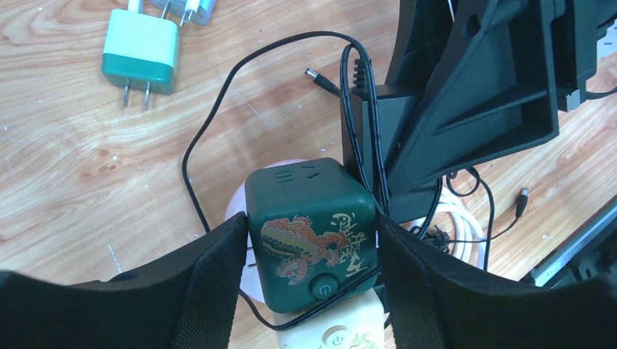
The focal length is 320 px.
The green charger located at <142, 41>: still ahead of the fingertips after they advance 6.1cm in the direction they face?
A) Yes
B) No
A
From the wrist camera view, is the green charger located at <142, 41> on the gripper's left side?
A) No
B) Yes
B
